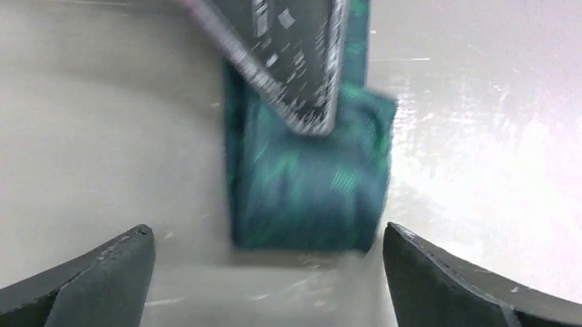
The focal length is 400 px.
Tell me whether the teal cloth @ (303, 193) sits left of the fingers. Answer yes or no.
No.
